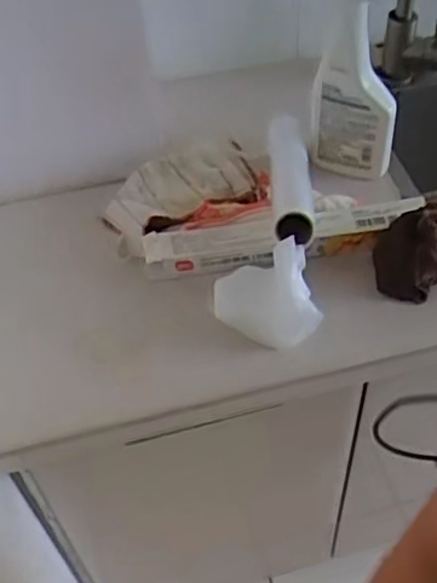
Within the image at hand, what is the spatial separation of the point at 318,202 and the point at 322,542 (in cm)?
75.0

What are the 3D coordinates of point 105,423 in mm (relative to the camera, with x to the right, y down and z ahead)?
(-111, 133, 718)

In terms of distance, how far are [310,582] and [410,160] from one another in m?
0.793

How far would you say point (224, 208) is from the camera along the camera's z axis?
2.766ft

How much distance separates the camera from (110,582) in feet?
4.406

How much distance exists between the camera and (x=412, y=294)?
30.71 inches

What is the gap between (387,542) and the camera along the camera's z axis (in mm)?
1337

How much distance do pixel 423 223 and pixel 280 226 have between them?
0.155m

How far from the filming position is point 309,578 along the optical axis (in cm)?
131.3

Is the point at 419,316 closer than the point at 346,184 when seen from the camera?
Yes

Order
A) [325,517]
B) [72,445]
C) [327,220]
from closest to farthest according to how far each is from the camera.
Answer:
[72,445] < [327,220] < [325,517]

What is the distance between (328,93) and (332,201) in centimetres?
12.6

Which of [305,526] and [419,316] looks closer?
[419,316]

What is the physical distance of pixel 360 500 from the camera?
1286 millimetres

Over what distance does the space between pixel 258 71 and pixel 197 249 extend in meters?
0.401

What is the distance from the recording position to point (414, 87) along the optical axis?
1066 millimetres

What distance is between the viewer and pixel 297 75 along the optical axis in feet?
3.615

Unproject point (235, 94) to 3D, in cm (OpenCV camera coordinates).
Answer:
(2.8, -29.3, 111.3)

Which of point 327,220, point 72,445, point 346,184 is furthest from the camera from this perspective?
point 346,184

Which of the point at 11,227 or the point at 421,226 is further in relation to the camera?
the point at 11,227

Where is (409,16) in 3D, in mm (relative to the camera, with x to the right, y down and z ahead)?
(261, -371, 987)

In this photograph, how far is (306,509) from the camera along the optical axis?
127.6 cm

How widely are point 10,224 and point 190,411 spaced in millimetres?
375
